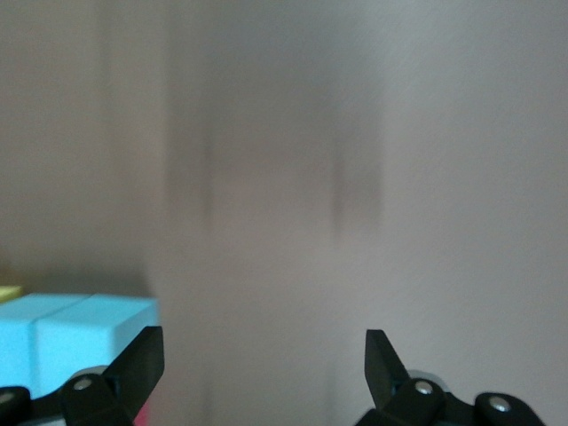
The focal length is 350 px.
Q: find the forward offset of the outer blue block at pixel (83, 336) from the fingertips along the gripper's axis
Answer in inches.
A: 2.2 inches
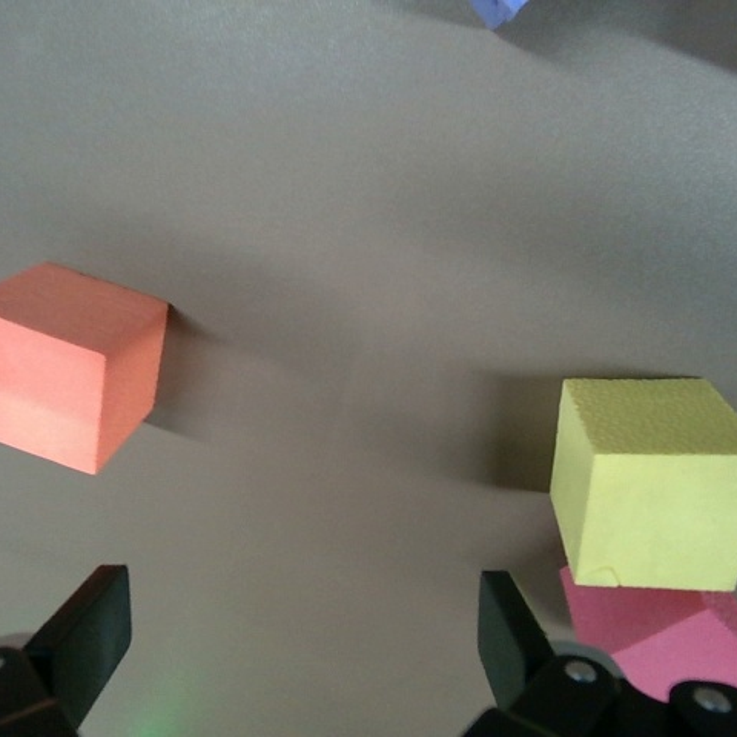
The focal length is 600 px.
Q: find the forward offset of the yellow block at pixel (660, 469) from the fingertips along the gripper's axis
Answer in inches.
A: 2.0 inches
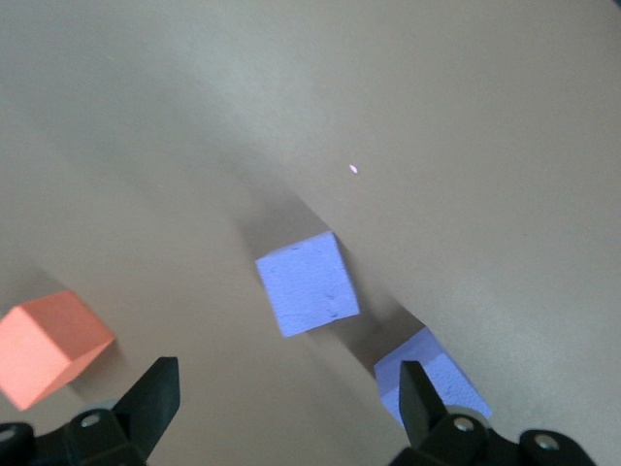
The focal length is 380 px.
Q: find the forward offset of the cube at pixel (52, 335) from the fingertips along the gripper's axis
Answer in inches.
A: 5.2 inches
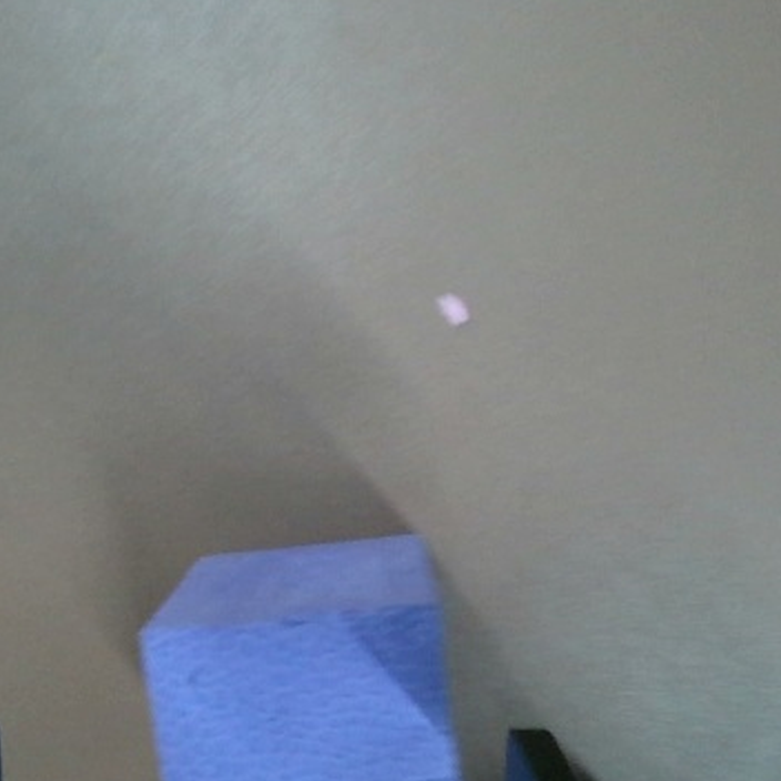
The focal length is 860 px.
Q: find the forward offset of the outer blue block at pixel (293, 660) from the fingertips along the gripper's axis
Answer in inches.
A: 0.2 inches
